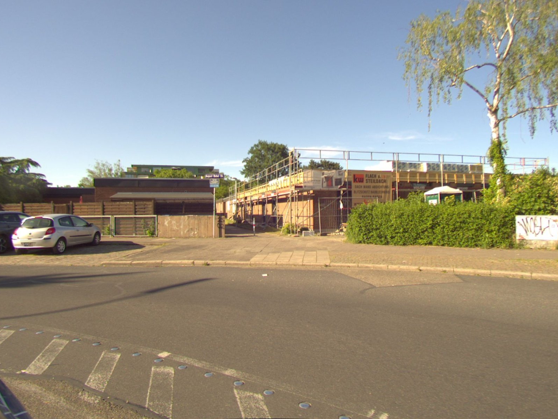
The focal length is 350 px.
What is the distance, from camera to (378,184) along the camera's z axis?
64.5 feet

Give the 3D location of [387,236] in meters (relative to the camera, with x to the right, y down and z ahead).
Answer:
(4.24, 1.01, 13.68)

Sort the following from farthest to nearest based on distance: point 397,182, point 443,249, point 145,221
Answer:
1. point 397,182
2. point 145,221
3. point 443,249

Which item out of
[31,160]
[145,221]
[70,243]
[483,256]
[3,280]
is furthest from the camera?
[31,160]

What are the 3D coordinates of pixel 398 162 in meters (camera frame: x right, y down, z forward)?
(7.47, -2.86, 22.04)

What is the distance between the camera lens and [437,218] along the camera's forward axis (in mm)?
12905

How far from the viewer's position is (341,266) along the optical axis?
9.31 m

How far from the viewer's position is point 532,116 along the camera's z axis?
1626 centimetres

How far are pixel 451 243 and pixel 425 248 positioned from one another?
158 cm

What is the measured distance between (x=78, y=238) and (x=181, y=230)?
502 centimetres

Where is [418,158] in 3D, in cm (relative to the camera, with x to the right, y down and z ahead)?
(806, -284, 2034)

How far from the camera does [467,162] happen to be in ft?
77.5

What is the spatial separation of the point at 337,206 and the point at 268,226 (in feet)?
24.1

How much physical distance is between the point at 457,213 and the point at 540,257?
360 cm

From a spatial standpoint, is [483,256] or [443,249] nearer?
[483,256]

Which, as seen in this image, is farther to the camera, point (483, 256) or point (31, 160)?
point (31, 160)

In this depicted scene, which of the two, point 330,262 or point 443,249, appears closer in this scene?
point 330,262

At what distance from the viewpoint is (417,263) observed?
920cm

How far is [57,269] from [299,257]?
265 inches

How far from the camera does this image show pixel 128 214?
18547 mm

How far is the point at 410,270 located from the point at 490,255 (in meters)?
3.22

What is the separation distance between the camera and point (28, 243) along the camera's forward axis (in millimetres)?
12554

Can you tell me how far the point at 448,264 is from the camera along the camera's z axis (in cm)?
887
